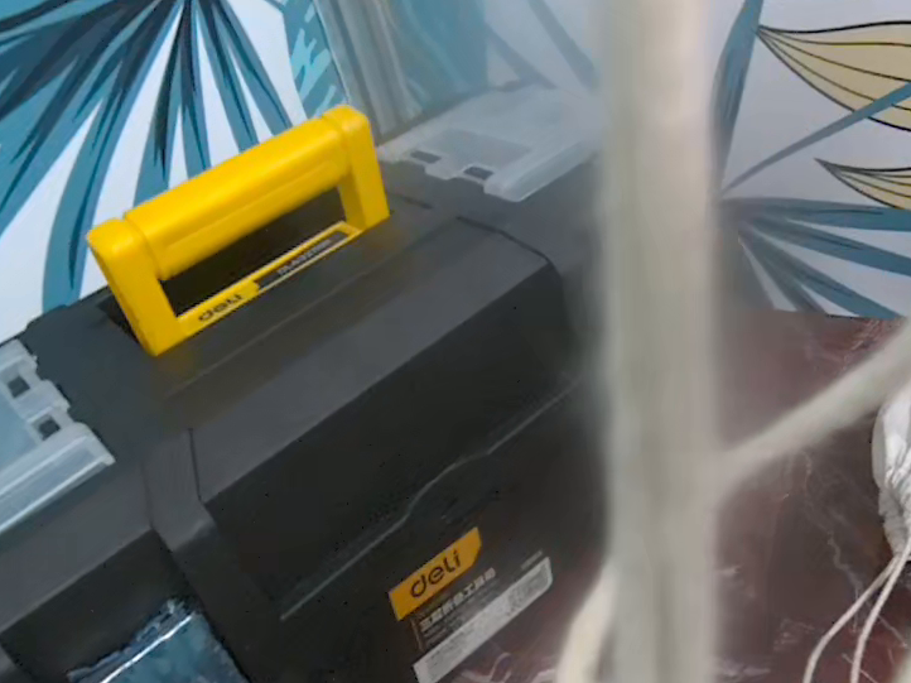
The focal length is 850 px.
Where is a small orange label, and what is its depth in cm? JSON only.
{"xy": [456, 559], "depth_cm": 39.1}
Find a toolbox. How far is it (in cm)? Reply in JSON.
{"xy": [162, 554], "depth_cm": 29.5}
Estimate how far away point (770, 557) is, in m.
0.447
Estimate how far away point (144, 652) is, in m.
0.292
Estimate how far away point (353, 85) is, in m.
0.691
